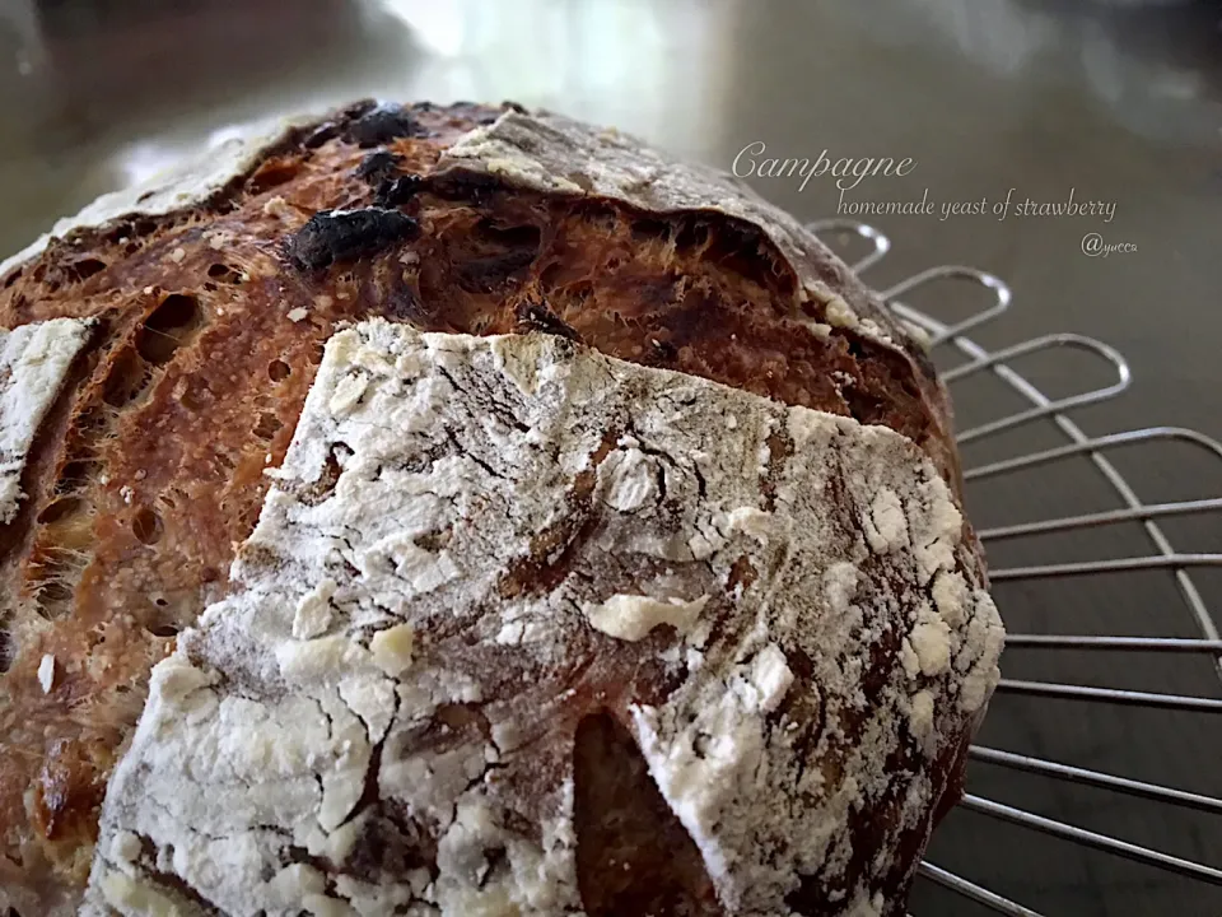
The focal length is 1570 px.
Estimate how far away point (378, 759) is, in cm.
17.0
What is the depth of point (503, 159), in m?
0.21
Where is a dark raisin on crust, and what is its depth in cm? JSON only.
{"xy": [348, 236], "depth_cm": 20.1}
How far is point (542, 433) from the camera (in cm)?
18.4
